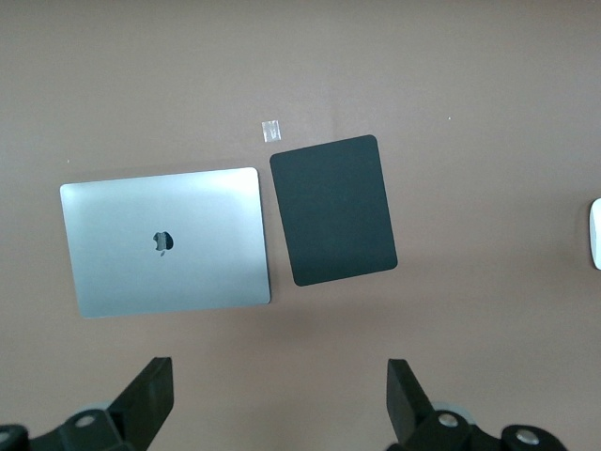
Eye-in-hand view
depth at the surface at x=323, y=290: 0.570 meters.
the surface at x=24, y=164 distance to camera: 0.555 meters.
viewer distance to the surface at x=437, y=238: 0.559 meters.
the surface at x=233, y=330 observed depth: 0.579 meters.
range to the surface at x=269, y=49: 0.531 meters.
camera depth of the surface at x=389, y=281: 0.567 meters.
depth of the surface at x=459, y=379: 0.583 meters.
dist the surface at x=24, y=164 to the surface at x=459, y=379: 0.762 meters.
